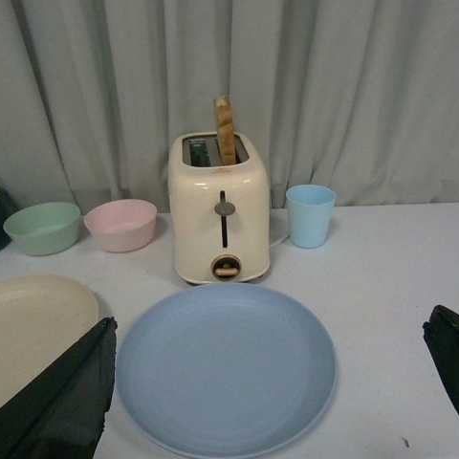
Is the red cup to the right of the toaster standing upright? The cup to the right of the toaster is standing upright, but it's light blue, not red.
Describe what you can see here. A cream toaster with a slice of bread sticking out stands on a white table in front of a grey curtain. Green and pink bowls sit to its left, and a light blue cup is to its right. A blue plate is in front of it, with part of a cream plate at the left edge.
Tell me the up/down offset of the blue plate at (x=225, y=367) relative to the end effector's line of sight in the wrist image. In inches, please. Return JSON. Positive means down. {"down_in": 10.1}
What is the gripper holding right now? Nothing
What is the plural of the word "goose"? The plural of "goose" is "geese".
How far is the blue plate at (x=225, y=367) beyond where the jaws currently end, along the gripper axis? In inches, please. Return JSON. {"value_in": 8.0}
